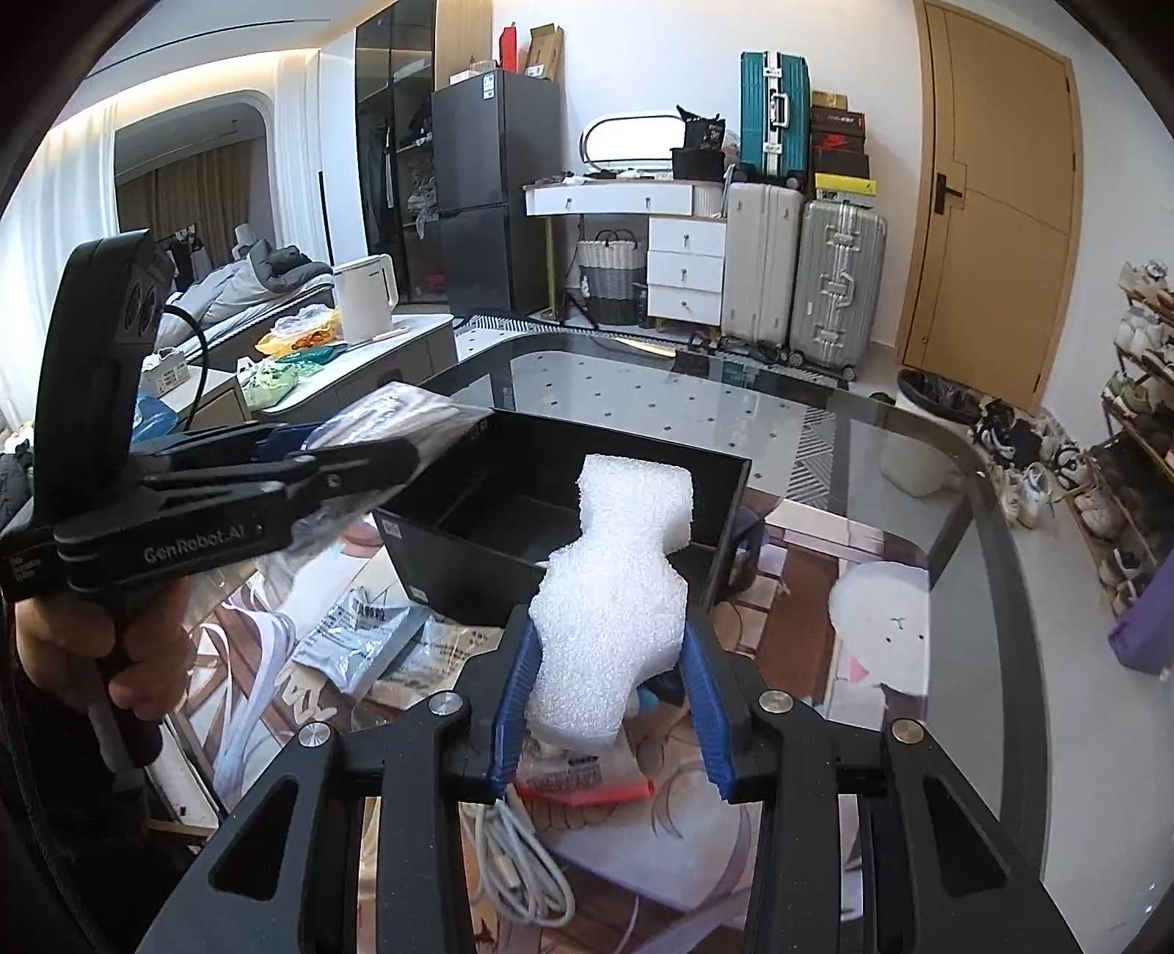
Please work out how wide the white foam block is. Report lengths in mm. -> 39 mm
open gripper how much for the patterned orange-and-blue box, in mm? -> No patterned orange-and-blue box in view
